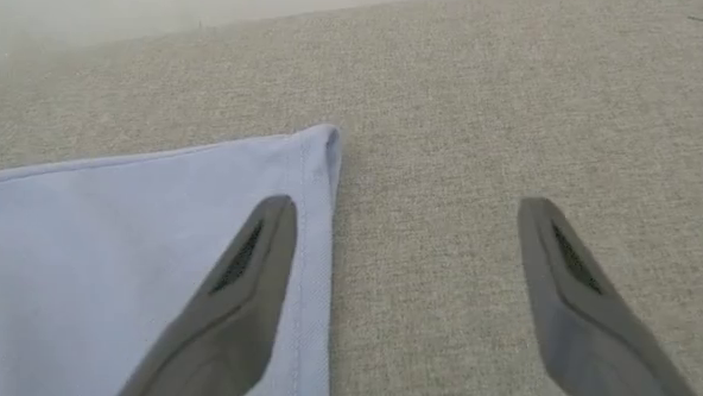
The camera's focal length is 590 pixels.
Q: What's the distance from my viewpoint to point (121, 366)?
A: 191 mm from the camera.
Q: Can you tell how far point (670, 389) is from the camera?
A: I'd say 66 mm.
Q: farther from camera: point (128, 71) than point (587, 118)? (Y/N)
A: Y
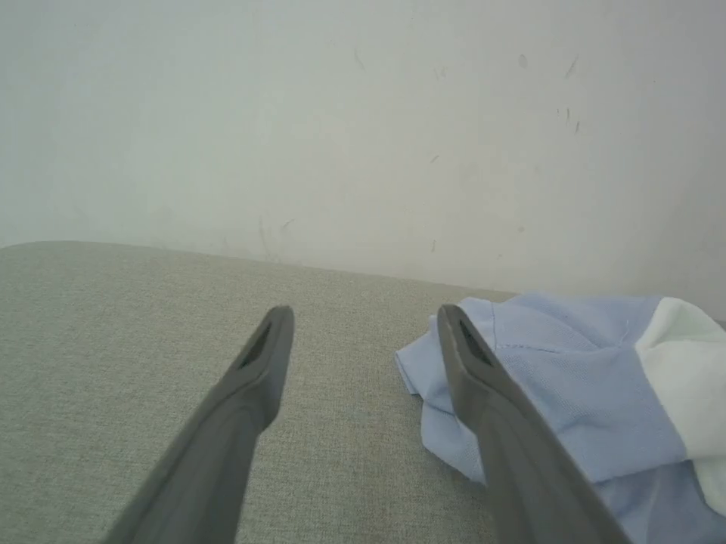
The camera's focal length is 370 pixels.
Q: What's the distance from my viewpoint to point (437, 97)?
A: 487 mm from the camera.
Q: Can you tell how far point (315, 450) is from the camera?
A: I'd say 217 mm.
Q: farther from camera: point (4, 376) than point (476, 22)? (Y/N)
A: N
